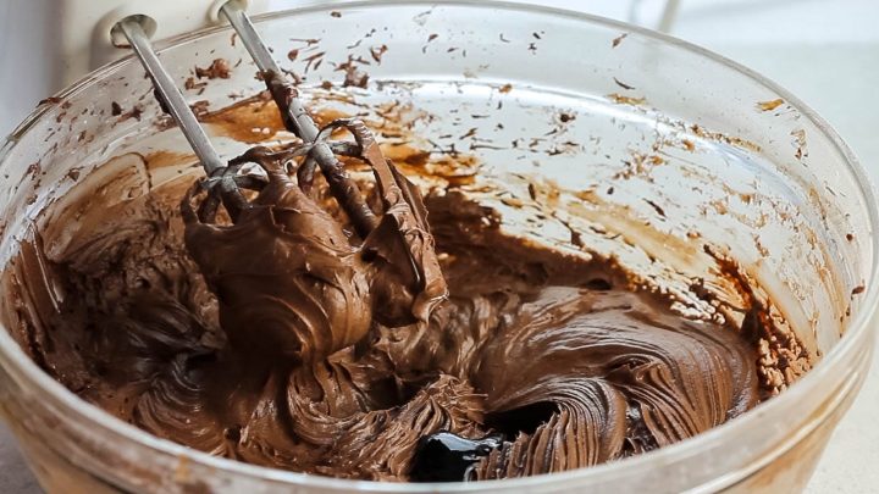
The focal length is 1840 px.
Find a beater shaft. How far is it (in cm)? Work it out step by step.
Pixel: (175, 101)
Edges: (123, 18), (230, 192)
Apparent size = sqrt((230 - 123)^2 + (192 - 18)^2) = 204 px
Real size ≈ 6.5 cm
Depth = focal length * real size / apparent size = 1840 * 6.5 / 204 = 58.6 cm
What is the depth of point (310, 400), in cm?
60.7
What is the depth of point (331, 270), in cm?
57.2
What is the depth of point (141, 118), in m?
0.647
